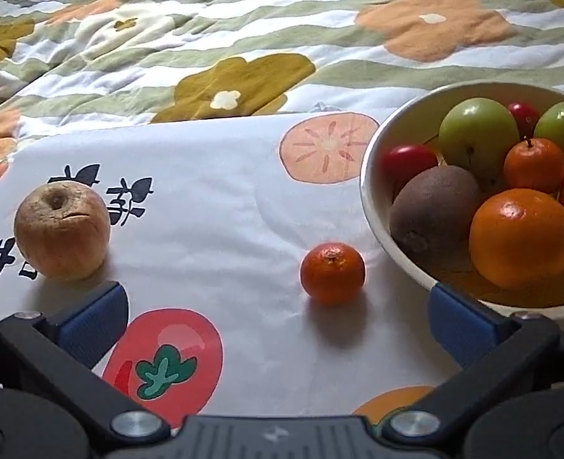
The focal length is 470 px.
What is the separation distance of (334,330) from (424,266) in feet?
0.208

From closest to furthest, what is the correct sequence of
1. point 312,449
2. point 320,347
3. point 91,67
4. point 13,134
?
point 312,449 < point 320,347 < point 13,134 < point 91,67

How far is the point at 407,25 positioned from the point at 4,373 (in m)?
0.870

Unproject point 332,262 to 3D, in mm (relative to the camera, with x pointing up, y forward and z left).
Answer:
(-18, 265, -28)

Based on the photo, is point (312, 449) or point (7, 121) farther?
point (7, 121)

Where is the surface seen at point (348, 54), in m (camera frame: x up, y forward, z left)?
(0.298, 0.771, -0.116)

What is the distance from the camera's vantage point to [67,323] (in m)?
0.096

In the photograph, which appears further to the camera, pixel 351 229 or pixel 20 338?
pixel 351 229

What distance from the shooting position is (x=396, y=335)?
0.852 feet

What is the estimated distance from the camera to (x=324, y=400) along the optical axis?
24.5 cm

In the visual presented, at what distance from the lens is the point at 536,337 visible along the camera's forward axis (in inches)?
3.23

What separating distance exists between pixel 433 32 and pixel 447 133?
0.583 metres

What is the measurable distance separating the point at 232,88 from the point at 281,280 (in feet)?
1.849

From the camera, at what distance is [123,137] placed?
0.438 m

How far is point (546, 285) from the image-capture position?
243mm

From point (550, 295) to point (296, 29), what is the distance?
0.746m

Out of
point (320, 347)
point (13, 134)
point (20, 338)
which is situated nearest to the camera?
point (20, 338)

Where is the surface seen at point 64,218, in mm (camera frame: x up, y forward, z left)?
(5, 295, 145)

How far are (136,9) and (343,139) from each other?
965mm

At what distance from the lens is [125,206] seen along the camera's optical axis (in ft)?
1.229

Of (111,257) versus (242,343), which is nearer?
(242,343)

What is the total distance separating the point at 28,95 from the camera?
97.1 centimetres

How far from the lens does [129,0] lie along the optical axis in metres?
1.126
